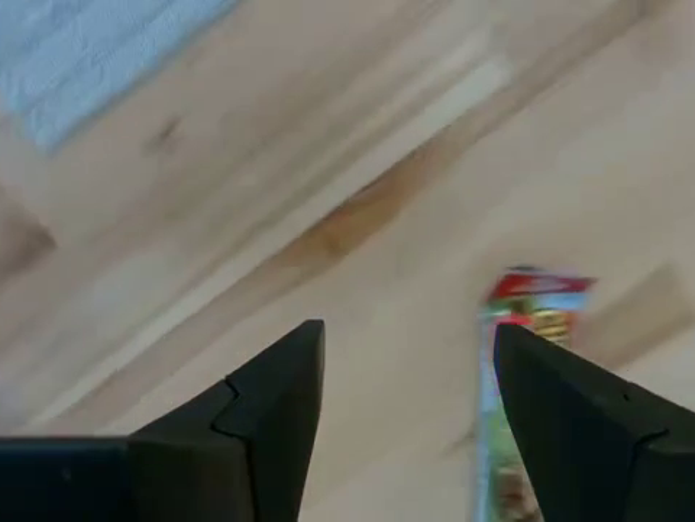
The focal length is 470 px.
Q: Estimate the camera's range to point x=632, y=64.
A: It's about 16.3 cm away.
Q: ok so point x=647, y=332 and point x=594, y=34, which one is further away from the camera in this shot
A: Point x=647, y=332 is more distant.
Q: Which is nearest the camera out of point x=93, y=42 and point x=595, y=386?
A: Pretty sure it's point x=595, y=386.
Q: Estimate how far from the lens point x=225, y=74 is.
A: 15.3 cm from the camera.
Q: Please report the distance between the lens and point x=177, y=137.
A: 15.6 cm.
